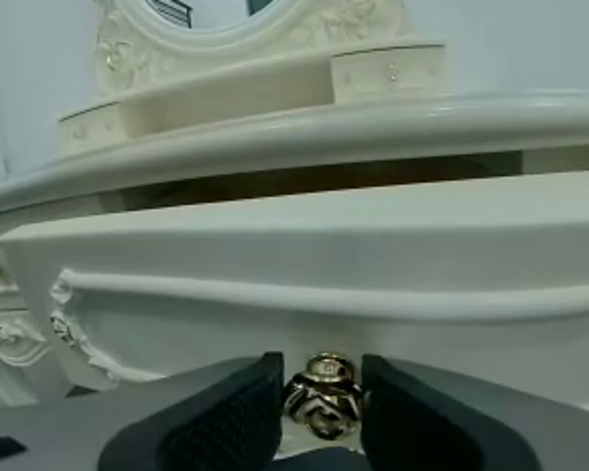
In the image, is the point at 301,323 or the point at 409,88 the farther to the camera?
the point at 409,88

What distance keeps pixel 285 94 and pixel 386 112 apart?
401mm

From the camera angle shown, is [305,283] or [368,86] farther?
[368,86]

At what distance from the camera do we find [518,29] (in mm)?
410

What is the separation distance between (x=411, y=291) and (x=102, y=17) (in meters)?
0.801

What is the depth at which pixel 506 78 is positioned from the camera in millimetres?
449

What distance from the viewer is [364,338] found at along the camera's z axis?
0.325 ft

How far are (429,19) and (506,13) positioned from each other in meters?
0.157

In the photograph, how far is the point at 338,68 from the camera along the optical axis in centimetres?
40.0

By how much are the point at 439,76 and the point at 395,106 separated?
1.083 ft

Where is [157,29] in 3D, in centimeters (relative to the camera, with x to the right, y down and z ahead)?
(-28.4, -40.6, 51.6)

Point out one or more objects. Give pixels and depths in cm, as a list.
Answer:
- small brass knob (323, 398): 9.9 cm

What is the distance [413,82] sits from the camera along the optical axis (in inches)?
14.91

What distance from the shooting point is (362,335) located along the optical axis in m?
0.099

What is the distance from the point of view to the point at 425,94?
38.5cm

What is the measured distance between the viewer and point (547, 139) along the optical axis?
12.2cm

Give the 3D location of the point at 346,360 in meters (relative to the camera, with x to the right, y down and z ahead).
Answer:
(0.017, 0.044, 0.102)

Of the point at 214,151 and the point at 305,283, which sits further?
the point at 214,151
